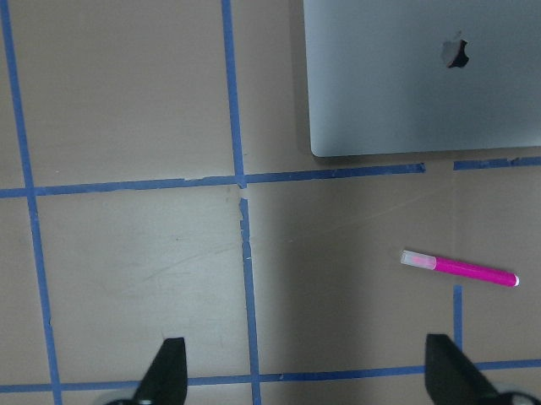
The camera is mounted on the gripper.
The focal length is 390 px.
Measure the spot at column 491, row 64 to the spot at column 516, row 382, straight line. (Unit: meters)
0.371
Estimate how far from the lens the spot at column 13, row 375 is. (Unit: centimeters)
47.4
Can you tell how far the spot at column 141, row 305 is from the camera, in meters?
0.461
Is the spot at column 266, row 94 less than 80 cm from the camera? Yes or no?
Yes
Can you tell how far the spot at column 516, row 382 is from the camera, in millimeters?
466
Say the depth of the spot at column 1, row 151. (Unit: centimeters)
44.1
